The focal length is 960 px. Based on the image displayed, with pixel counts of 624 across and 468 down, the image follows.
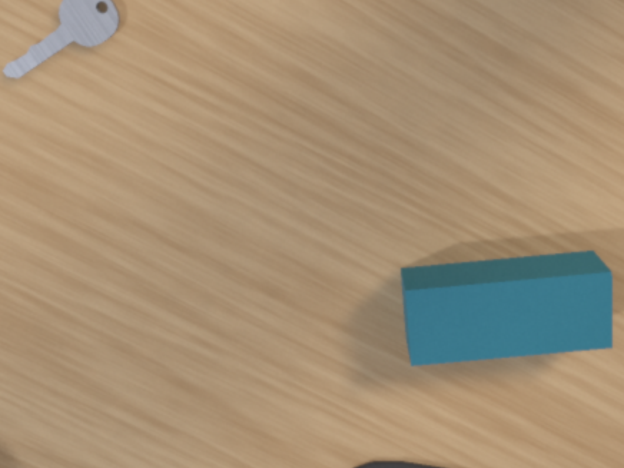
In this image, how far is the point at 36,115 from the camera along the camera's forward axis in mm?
344

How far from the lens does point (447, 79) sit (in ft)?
1.109

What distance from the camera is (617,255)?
0.355 meters

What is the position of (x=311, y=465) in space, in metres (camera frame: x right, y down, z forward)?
(0.000, 0.093, 0.382)

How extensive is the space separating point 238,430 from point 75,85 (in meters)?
0.145

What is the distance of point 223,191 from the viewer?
0.351 metres

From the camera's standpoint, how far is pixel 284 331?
1.200 ft

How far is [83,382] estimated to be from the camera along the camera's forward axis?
0.373 meters

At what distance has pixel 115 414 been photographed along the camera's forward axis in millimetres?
377

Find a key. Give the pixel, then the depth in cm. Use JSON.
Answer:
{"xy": [72, 27], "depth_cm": 33.2}

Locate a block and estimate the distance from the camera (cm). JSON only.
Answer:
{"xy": [507, 308], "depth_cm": 33.5}

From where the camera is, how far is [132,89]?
34.1cm

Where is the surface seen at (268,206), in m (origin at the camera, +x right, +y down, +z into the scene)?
(-0.016, -0.010, 0.352)
